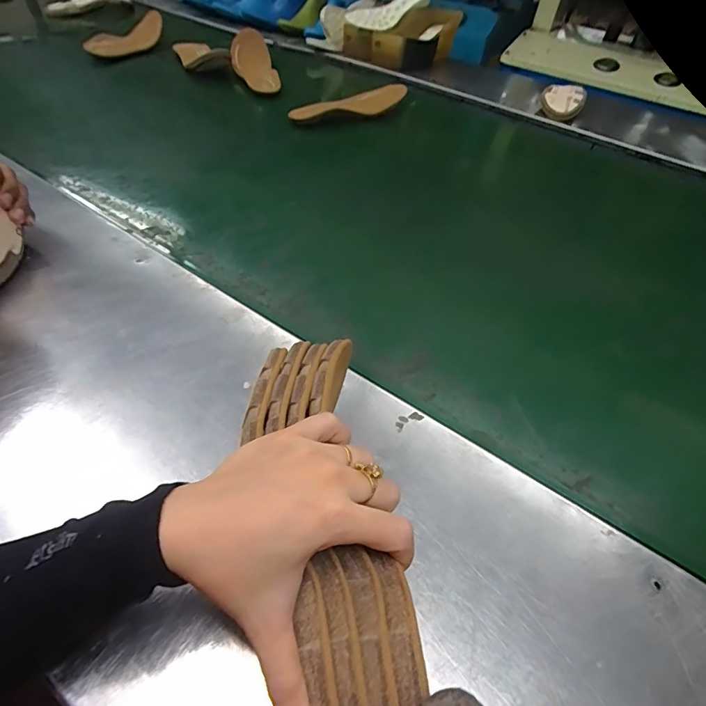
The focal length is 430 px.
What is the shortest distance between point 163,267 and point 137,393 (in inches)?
7.73

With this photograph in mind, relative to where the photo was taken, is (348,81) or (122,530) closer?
(122,530)

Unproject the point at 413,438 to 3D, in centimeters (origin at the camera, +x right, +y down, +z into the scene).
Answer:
(5.2, 7.4, 37.4)

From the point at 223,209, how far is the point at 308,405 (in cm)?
46.4

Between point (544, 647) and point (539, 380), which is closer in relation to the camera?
point (544, 647)

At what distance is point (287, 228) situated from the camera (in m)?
0.603

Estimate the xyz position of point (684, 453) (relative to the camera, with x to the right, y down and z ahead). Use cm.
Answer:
(31.9, 9.7, 41.6)

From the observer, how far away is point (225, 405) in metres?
0.381

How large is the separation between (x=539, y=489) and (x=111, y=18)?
1630 millimetres

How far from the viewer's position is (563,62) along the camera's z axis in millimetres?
1588

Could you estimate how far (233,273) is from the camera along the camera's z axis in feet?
1.763

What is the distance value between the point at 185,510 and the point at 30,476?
20.3 cm

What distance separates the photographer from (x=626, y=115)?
1456 millimetres

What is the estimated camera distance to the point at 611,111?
1437mm

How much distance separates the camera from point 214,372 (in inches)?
16.00

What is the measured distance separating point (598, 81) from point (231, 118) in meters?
1.338

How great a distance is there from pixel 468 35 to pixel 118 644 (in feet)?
6.878

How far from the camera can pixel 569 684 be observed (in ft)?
0.856

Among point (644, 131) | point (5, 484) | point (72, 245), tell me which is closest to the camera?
point (5, 484)

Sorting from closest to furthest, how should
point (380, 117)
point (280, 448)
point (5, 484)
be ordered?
point (280, 448) < point (5, 484) < point (380, 117)

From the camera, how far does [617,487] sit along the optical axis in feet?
1.268

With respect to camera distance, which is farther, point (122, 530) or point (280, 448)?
point (280, 448)

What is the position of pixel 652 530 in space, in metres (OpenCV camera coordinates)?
(0.249, 0.147, 0.359)
